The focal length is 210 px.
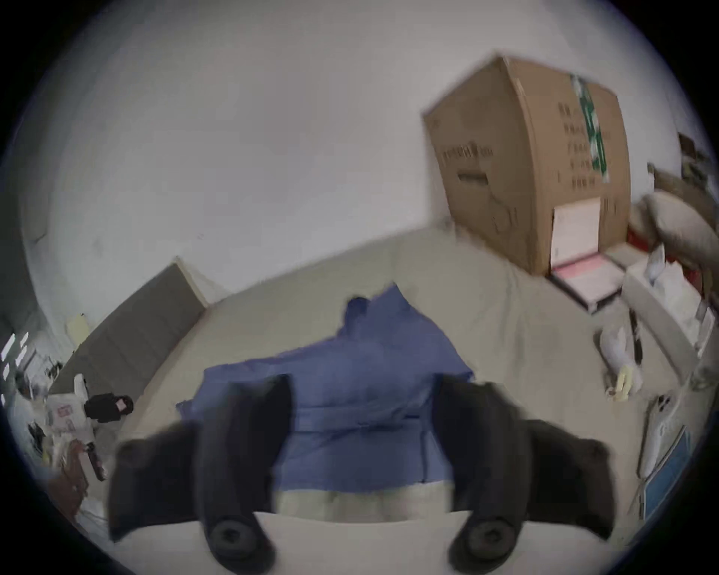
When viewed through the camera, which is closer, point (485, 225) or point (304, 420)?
point (304, 420)

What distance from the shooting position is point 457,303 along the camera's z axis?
0.439 m

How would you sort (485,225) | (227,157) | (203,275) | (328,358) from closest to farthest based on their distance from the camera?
(328,358)
(485,225)
(227,157)
(203,275)

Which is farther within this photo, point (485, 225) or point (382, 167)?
point (382, 167)

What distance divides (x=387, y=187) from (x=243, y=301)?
0.861 m

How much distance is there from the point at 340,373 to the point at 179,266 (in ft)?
4.159

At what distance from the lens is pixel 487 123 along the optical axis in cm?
35.2

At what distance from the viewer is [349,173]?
0.841 meters

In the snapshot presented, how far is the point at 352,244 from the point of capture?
100.8cm

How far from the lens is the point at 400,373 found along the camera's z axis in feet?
1.128

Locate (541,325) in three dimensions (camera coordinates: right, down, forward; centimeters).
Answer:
(34.1, 7.0, 29.8)

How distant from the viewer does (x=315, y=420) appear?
31.4 cm

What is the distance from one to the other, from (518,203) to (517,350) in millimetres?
341

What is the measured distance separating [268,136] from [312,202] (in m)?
0.381

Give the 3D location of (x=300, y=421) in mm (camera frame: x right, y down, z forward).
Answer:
(-103, 235, 318)

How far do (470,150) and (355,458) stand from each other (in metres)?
0.784

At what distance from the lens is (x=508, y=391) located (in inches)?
9.41

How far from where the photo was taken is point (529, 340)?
0.947 feet

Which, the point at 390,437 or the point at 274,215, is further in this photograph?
the point at 274,215

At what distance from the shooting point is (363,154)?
79.9 centimetres

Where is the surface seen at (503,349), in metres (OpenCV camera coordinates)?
(0.246, 0.105, 0.301)

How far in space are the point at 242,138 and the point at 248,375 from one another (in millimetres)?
983

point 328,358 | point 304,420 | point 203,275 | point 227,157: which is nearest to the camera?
point 304,420
